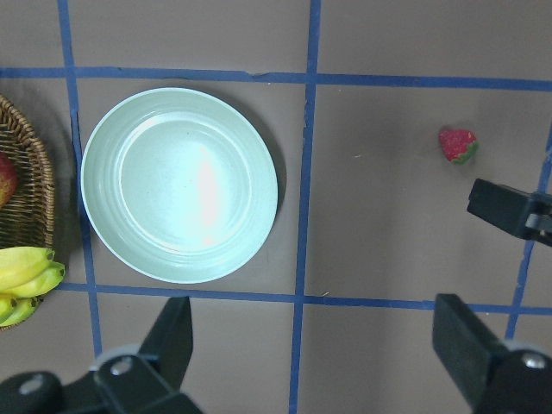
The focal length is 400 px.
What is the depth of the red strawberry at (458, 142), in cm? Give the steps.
Real size: about 3.1 cm
Edges: (458, 130), (459, 164)
Apparent size = sqrt((459 - 458)^2 + (164 - 130)^2) = 34 px
Distance = focal length * real size / apparent size = 400 * 3.1 / 34 = 36.5 cm
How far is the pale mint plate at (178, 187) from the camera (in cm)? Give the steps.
Real size: about 19.3 cm
Edges: (81, 185), (276, 185)
Apparent size = 276 - 81 = 195 px
Distance = focal length * real size / apparent size = 400 * 19.3 / 195 = 39.6 cm
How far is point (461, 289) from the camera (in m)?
0.44
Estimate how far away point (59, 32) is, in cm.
38.7
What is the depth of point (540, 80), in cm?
37.6
